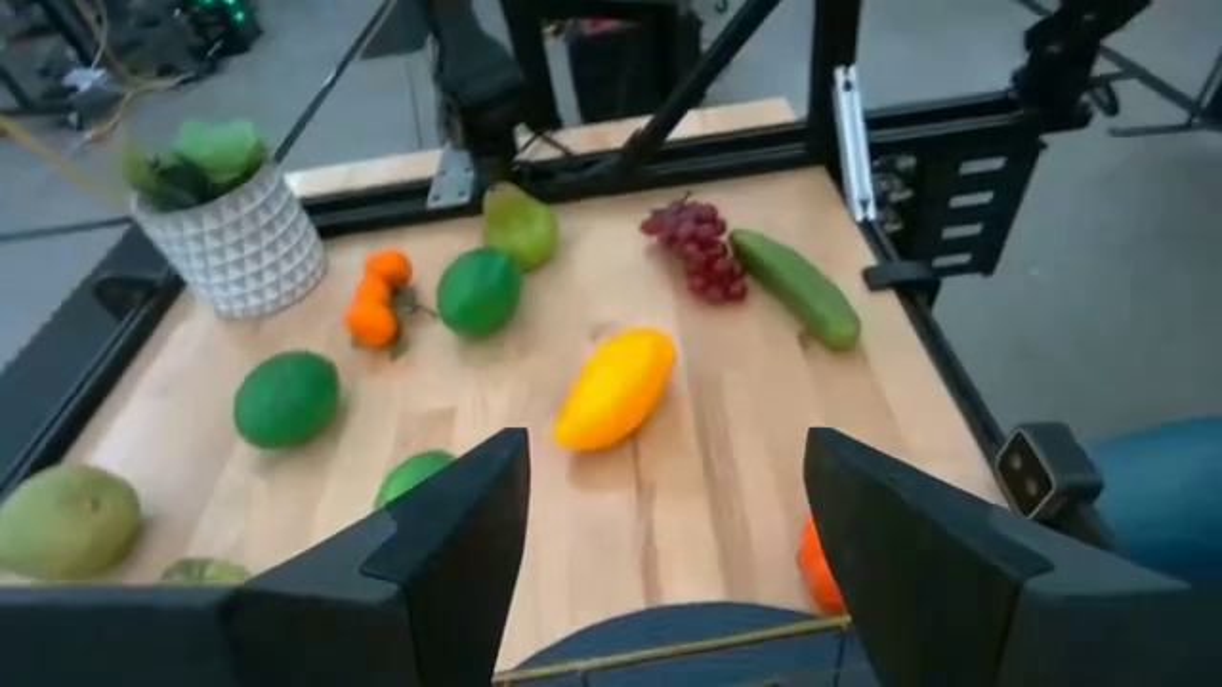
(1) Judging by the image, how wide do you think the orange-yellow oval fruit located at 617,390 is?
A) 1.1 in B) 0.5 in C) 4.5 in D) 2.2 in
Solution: D) 2.2 in
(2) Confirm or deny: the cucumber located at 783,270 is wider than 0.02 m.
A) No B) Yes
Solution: B) Yes
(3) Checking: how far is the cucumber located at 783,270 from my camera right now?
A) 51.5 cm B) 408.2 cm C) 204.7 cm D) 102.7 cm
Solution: A) 51.5 cm
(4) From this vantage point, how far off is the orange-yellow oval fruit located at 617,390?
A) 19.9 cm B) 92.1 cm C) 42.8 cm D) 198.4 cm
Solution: C) 42.8 cm
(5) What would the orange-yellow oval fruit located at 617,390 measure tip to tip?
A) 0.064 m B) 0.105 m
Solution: B) 0.105 m
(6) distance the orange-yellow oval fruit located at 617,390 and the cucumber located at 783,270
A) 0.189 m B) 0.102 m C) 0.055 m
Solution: A) 0.189 m
